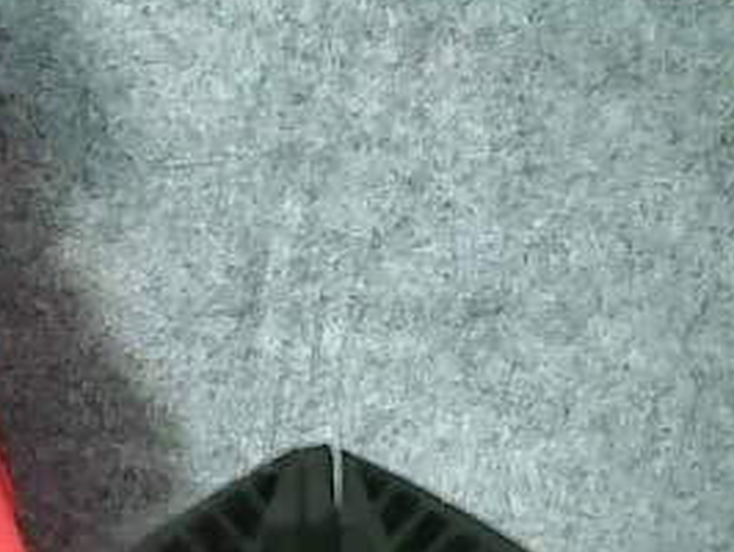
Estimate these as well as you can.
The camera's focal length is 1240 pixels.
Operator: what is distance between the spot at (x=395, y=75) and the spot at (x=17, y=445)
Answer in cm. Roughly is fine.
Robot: 10 centimeters
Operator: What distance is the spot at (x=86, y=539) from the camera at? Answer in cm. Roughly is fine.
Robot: 24 centimeters
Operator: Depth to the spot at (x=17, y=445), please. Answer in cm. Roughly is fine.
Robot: 24 centimeters
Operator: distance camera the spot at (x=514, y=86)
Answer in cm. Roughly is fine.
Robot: 22 centimeters
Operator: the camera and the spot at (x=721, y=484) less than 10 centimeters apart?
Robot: no
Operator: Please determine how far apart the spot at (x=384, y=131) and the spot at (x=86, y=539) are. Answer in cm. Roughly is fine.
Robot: 10 centimeters
